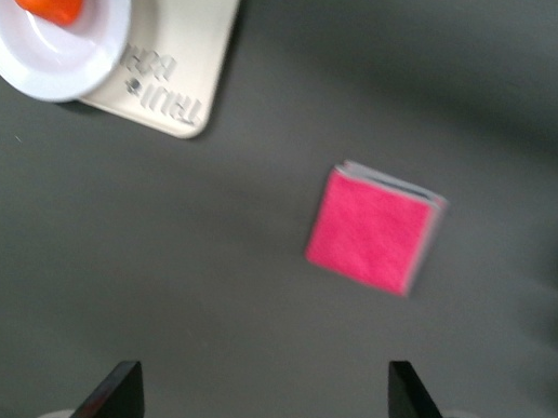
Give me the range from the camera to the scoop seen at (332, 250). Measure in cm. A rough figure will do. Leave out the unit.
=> no scoop visible
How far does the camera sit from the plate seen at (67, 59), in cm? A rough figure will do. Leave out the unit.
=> 55
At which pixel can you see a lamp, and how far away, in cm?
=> no lamp visible
